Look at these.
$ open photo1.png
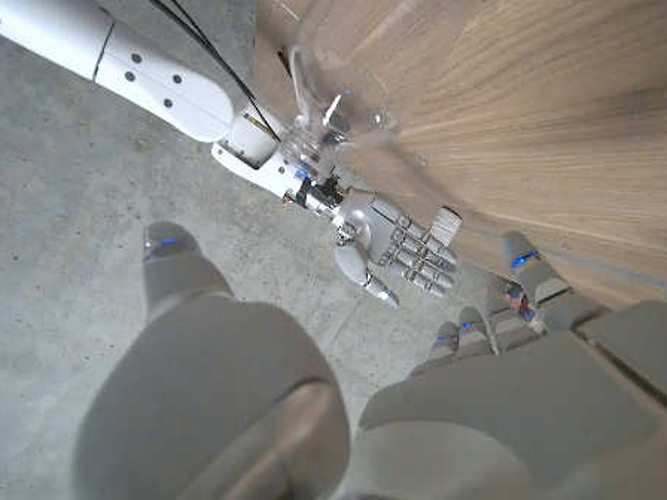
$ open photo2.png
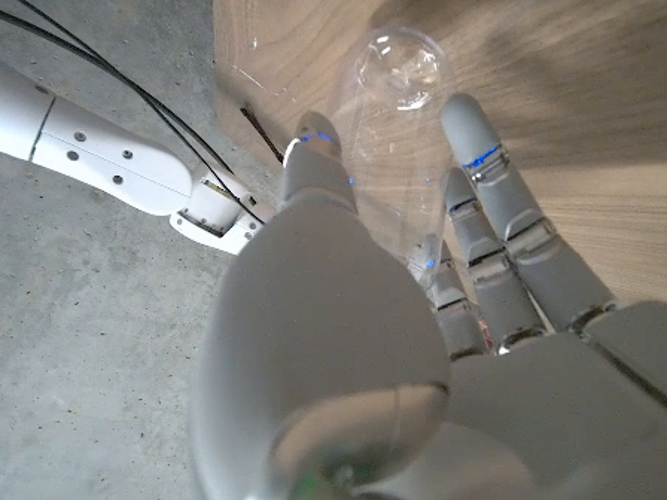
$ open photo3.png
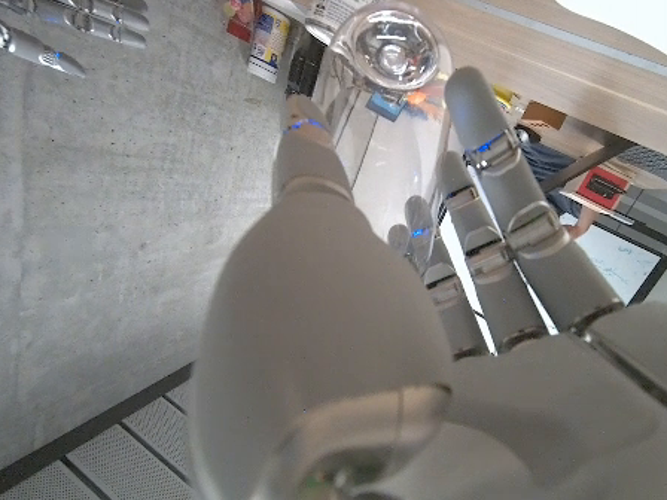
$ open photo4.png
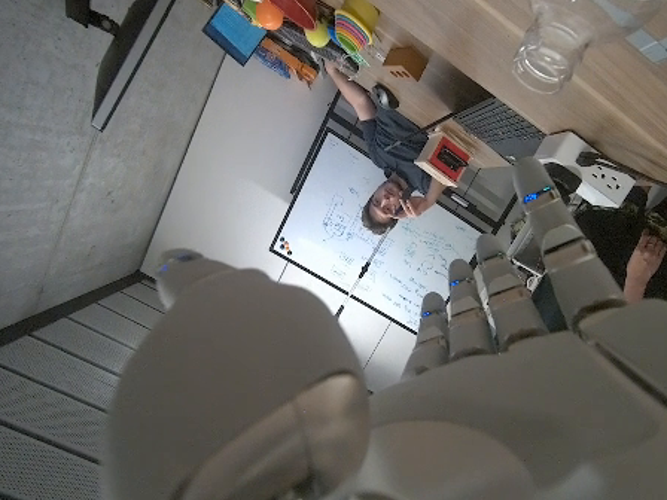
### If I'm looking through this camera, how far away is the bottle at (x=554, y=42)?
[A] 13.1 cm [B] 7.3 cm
A

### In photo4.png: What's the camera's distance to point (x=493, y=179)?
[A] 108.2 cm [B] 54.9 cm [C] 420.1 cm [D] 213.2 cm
D

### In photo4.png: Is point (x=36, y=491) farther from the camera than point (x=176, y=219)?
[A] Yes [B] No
B

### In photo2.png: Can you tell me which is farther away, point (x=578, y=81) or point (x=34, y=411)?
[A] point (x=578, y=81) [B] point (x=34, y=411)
B

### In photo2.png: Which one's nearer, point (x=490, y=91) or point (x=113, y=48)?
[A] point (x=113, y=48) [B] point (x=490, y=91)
B

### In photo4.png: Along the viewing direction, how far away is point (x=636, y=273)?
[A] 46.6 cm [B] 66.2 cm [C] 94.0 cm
C

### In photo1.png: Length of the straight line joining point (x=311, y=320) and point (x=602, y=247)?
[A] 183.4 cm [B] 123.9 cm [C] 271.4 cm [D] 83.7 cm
D

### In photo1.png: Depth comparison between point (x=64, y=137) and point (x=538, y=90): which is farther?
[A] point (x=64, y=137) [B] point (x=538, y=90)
A

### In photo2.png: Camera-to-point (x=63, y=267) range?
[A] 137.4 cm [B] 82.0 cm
B

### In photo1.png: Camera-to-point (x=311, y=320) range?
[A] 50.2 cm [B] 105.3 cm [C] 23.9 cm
B

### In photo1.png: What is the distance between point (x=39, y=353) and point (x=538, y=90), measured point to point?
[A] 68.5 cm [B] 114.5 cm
B

